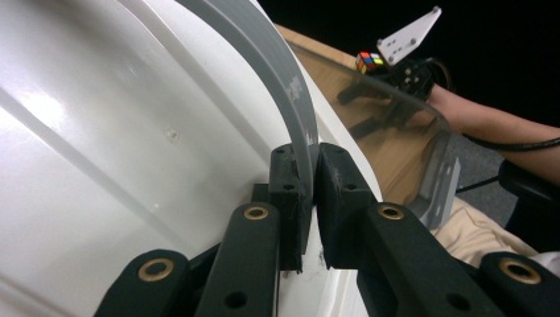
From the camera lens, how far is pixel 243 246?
0.204ft

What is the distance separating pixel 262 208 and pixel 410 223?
0.121 feet

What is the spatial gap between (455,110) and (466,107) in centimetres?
1.8

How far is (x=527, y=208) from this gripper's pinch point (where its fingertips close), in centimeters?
51.8

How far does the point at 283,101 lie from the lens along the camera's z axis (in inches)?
3.18

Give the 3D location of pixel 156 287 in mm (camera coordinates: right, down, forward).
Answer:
(-23, 24, 53)

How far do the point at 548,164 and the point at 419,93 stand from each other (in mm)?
224

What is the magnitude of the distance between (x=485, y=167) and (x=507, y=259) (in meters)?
1.424

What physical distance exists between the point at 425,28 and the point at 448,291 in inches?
15.37

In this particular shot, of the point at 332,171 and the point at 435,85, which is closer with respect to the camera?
the point at 332,171

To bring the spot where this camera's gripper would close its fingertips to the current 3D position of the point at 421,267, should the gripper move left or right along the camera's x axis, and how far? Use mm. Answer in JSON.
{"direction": "right", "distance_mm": 18}

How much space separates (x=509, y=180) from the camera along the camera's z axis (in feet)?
1.459

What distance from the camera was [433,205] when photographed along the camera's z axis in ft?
0.781

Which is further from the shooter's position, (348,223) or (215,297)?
(348,223)

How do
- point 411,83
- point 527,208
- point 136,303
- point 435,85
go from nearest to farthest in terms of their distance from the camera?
point 136,303
point 411,83
point 435,85
point 527,208

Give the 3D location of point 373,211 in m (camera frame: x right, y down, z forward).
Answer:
(0.024, 0.014, 0.074)

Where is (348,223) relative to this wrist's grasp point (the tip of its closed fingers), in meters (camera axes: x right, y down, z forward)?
(0.009, 0.011, -0.034)

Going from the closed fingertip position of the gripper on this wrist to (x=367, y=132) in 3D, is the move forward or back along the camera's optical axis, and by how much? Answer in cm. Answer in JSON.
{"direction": "forward", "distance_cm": 29.5}

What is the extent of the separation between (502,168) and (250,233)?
539 mm

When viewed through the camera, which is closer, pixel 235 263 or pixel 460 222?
pixel 235 263

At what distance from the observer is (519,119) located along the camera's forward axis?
420mm

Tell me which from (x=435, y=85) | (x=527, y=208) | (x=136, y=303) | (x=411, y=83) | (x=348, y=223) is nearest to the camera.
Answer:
(x=136, y=303)

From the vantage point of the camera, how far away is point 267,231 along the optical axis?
0.067 meters

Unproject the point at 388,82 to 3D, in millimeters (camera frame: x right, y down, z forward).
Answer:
(161, -113, 422)

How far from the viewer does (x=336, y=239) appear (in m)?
0.081

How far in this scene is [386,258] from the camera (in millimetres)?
61

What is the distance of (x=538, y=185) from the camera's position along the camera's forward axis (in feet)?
1.416
